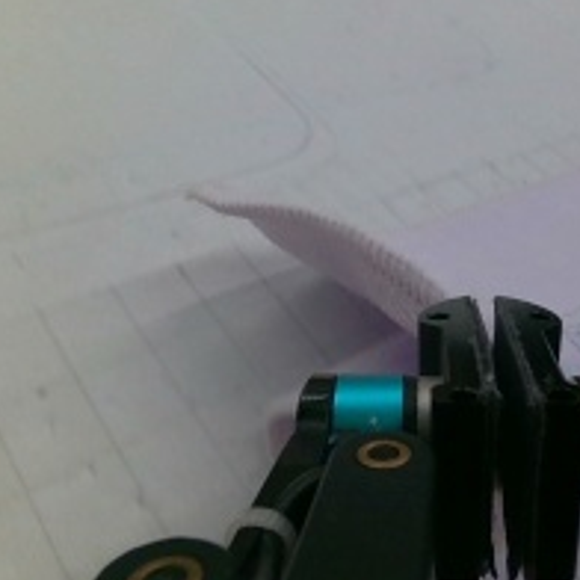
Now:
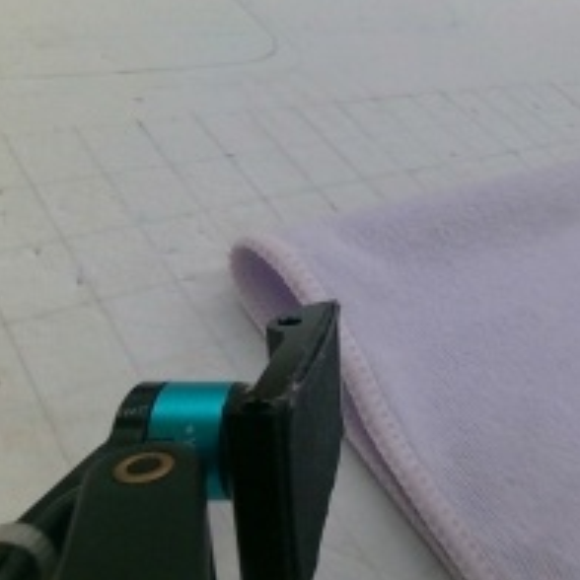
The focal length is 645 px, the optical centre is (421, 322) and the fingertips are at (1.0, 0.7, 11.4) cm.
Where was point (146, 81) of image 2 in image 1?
[180, 206]
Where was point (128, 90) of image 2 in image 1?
[163, 223]
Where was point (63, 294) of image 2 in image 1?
[126, 525]
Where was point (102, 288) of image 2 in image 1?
[165, 509]
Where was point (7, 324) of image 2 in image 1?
out of view
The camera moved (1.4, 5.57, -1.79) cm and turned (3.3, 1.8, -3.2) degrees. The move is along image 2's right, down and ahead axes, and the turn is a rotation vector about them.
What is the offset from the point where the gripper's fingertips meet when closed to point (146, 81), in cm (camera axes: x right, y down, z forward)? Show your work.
In image 1: (180, 206)
Lens distortion: small
With the camera's turn undone = (180, 206) rotated by (-3.3, -1.8, 3.2) degrees = (165, 229)
Disparity in y = 229 - 81 = 148 px
Pixels from centre = 229 - 322 = -93 px
Depth = (focal length * move down - pixels from centre * move ahead) / disparity = (645 * 5.57 - (-93) * (-1.79)) / 148 = (3592.65 - 166.47) / 148 = 3426.18 / 148 = 23.1 cm
Right of the camera = (x - centre x) * depth / focal length = (146 - 421) * 23.1 / 645 = -9.8 cm
Down from the camera = (y - centre y) * depth / focal length = (81 - 322) * 23.1 / 645 = -8.6 cm
Offset = (right, down, depth) - fingertips = (-9.8, -8.6, 23.1) - (1.0, 0.7, 11.4) = (-10.8, -9.3, 11.7) cm
Is that point where the fingertips would close? no
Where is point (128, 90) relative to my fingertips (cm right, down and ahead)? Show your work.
In image 1: (163, 223)
Lens distortion: small
With the camera's turn undone = (163, 223) rotated by (-3.3, -1.8, 3.2) degrees = (146, 245)
Disparity in y = 245 - 90 = 155 px
Pixels from centre = 245 - 322 = -77 px
Depth = (focal length * move down - pixels from centre * move ahead) / disparity = (645 * 5.57 - (-77) * (-1.79)) / 155 = (3592.65 - 137.83) / 155 = 3454.82 / 155 = 22.3 cm
Right of the camera = (x - centre x) * depth / focal length = (128 - 421) * 22.3 / 645 = -10.1 cm
Down from the camera = (y - centre y) * depth / focal length = (90 - 322) * 22.3 / 645 = -8.0 cm
Offset = (right, down, depth) - fingertips = (-10.1, -8.0, 22.3) - (1.0, 0.7, 11.4) = (-11.1, -8.7, 10.9) cm
Is that point where the fingertips would close? no
